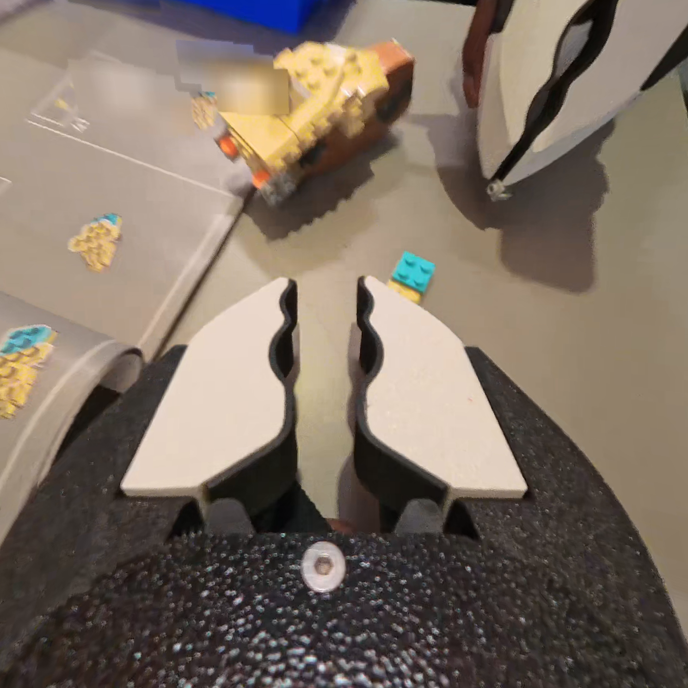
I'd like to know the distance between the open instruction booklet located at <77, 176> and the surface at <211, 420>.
Approximately 172 mm

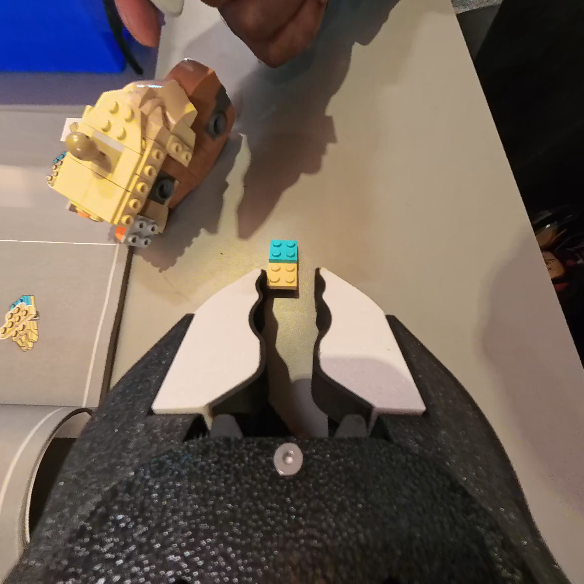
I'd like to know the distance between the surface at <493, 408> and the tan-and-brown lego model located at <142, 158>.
Approximately 215 mm

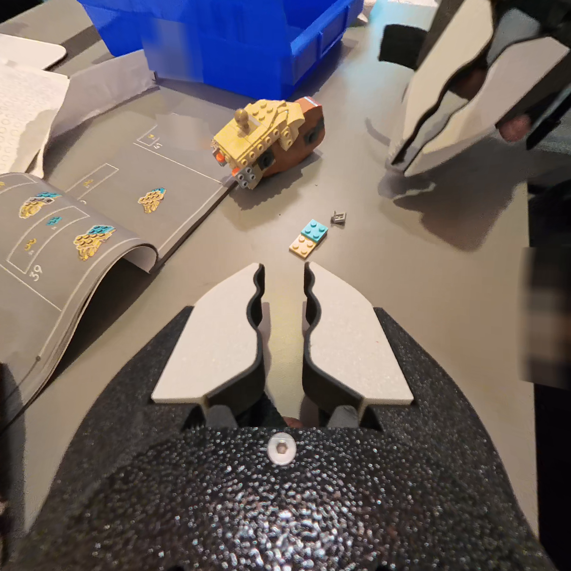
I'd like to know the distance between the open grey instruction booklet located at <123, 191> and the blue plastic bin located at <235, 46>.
Approximately 184 mm

